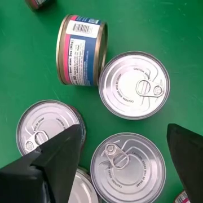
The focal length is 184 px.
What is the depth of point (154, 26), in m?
0.265
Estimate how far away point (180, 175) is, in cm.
9.2
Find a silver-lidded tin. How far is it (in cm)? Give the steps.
Position in the image: (127, 166)
Edges: (90, 167), (165, 167)
Span in pixels = 165 − 90 = 75 px
Physical span ≈ 8.5 cm
Distance from the camera = focal length × physical span / span in pixels = 184 × 8.5 / 75 = 20.9 cm
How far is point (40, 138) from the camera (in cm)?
23.2
